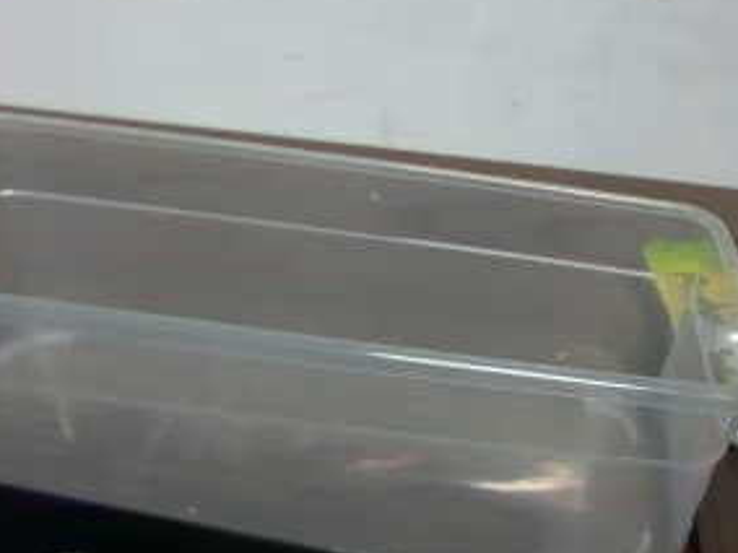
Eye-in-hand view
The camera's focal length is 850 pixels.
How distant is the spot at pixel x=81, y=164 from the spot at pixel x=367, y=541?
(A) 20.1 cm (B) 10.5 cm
(A)
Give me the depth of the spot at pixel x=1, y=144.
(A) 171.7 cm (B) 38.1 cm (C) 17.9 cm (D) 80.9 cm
(B)
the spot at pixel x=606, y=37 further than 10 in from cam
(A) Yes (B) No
(A)
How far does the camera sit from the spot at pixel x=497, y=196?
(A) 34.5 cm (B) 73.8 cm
(A)
